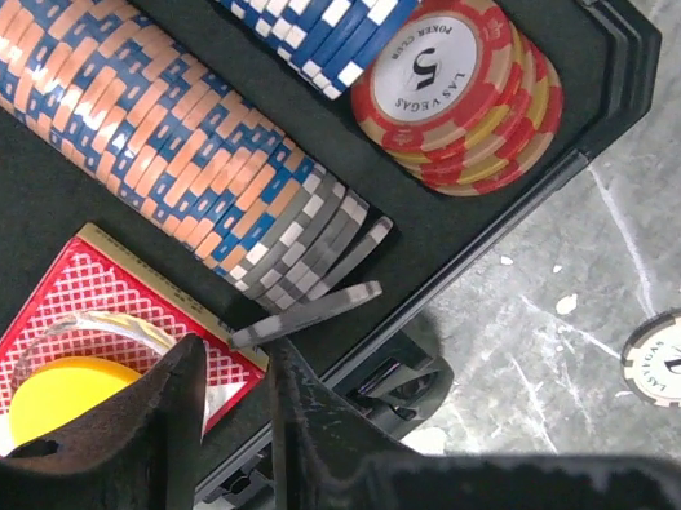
For the spot at pixel (84,456) and the spot at pixel (434,40), whose distance to the camera is larger? the spot at pixel (434,40)
So how far away from us is the grey striped poker chip at (306,315) in this picture? (Unit: cm) 13.5 cm
Which is the far one, the spot at pixel (340,486) or the spot at pixel (231,18)? the spot at pixel (231,18)
For this image, is the camera closer to the spot at pixel (368,227) or not, when compared with the spot at pixel (136,30)? no
What's the camera depth reading for the spot at pixel (405,116)? (Unit: cm) 13.7 cm
Based on this photo, what's the distance between the spot at pixel (231,18) and the grey striped poker chip at (306,315)? (Unit: cm) 7.1 cm
